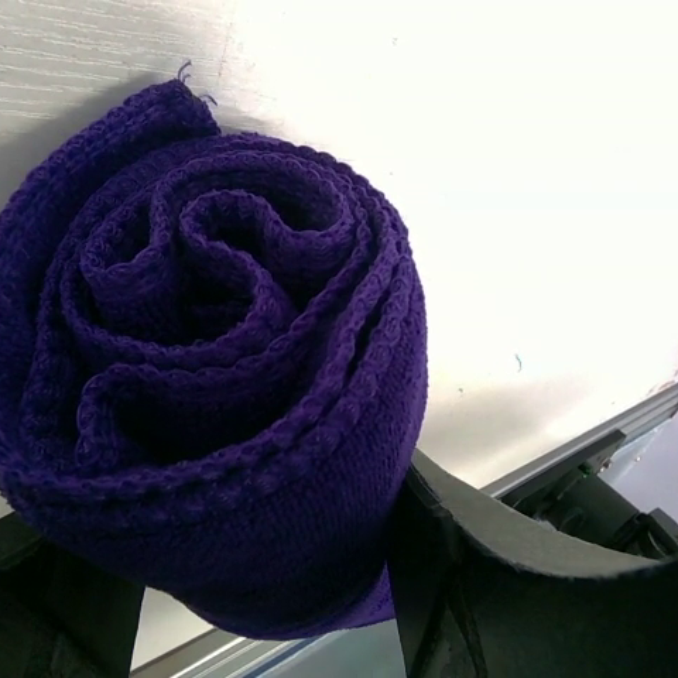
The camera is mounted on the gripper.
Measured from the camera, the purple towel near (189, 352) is 7 cm away.
